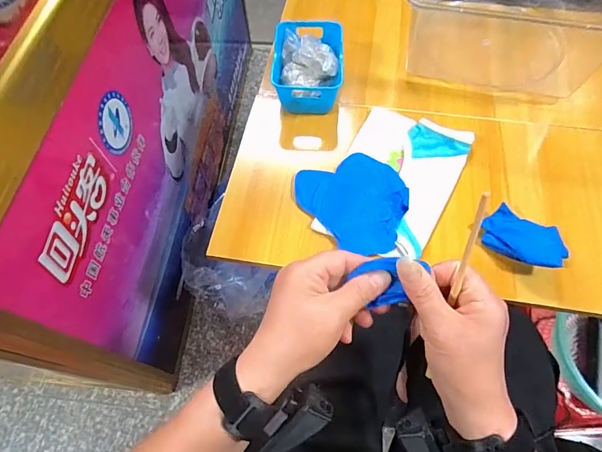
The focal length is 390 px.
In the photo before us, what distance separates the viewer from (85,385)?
2.913ft

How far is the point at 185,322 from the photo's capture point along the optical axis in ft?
3.04

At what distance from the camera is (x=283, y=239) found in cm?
52.3

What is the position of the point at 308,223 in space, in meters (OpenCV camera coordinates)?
(0.010, -0.003, 0.529)

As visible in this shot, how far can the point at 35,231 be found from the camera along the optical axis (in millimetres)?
431

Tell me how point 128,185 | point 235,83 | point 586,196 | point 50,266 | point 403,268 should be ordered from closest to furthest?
point 403,268, point 50,266, point 586,196, point 128,185, point 235,83

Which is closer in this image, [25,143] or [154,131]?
[25,143]

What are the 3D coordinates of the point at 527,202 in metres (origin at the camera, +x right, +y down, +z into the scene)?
(0.310, -0.032, 0.537)

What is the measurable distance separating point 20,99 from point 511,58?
2.290 feet

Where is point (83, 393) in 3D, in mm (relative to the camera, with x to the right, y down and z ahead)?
(-486, 373, 878)

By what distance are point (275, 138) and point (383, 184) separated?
0.20 meters

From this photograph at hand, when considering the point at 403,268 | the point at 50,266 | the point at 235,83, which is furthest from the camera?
the point at 235,83

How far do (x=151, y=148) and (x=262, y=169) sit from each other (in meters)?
0.23

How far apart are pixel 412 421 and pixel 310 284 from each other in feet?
0.48

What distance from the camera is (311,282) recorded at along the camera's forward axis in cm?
31.2

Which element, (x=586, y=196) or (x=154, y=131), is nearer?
(x=586, y=196)

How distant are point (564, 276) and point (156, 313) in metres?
0.68

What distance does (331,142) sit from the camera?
0.66 metres

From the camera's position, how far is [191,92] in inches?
32.95

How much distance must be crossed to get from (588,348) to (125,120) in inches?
32.18

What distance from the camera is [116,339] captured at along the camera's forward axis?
62.1cm

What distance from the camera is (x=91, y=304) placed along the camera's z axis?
547 millimetres

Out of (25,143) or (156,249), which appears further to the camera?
(156,249)
